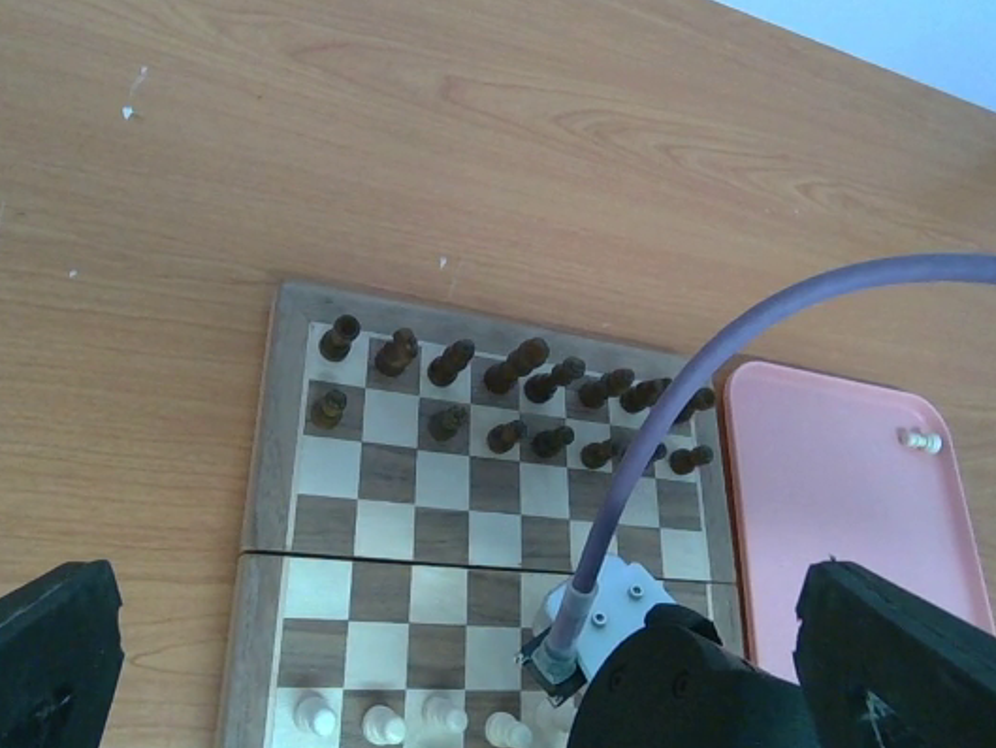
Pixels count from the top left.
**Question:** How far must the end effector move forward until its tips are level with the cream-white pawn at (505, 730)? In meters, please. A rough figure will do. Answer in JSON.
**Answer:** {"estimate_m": 0.17}

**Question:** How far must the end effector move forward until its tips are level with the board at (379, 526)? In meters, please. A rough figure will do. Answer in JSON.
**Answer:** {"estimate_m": 0.23}

